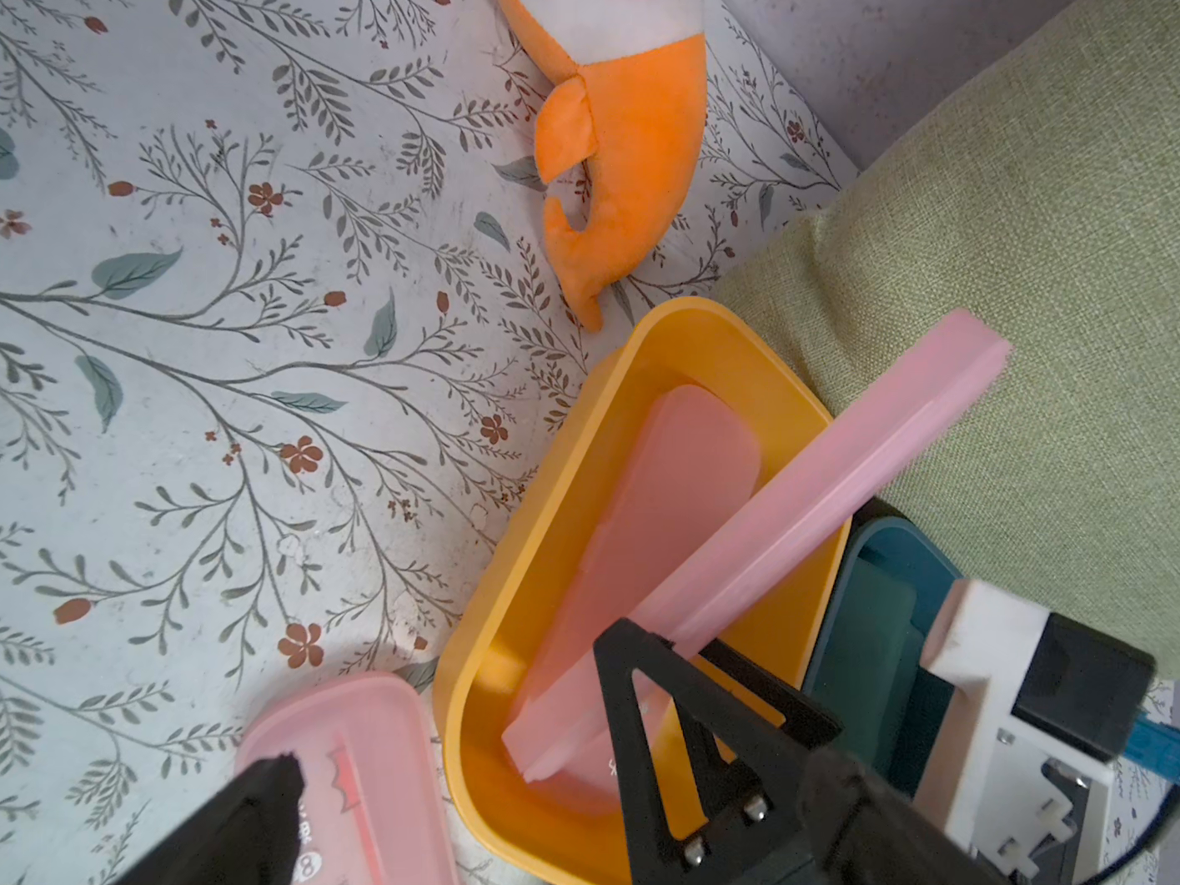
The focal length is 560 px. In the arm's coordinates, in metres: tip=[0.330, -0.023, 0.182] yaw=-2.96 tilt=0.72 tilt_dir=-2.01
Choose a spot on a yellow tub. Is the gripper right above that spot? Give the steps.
Yellow tub: at (694, 344)
Where the gripper would land: (388, 628)
Gap right in the picture: about 0.140 m
Gap up in the picture: about 0.130 m
Picture right, in the arm's axes = (cos(yaw), sin(yaw)) = (cos(-2.96), sin(-2.96)) = (-0.984, -0.181)
Picture up, in the arm's axes = (-sin(yaw), cos(yaw)) = (0.181, -0.984)
Move = gap right * picture right + gap up * picture up = 0.140 * (-0.984, -0.181) + 0.130 * (0.181, -0.984) = (-0.114, -0.153) m
New position = tip + move = (0.330, -0.023) + (-0.114, -0.153) = (0.216, -0.176) m
Length of the move = sqrt((-0.114)^2 + (-0.153)^2) = 0.191 m
Lined up (within 0.02 m)? 0.191 >= 0.02, so no
